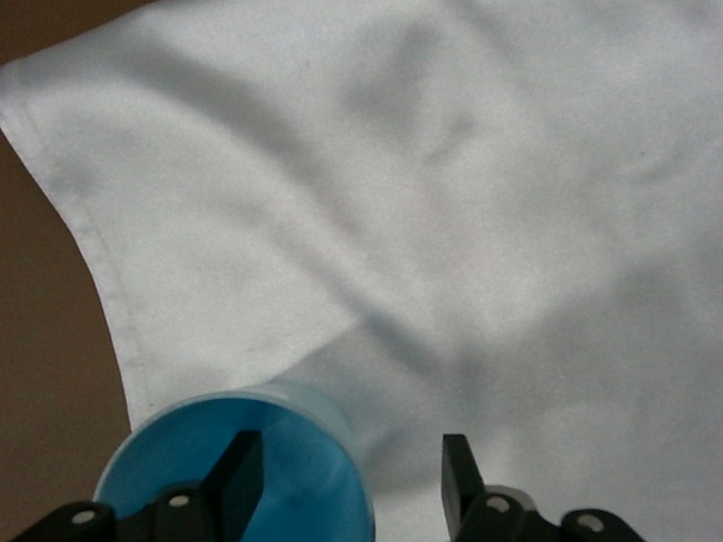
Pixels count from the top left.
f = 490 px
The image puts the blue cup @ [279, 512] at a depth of 202 mm.
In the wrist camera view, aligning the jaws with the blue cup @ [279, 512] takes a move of 32 mm left and 36 mm down.
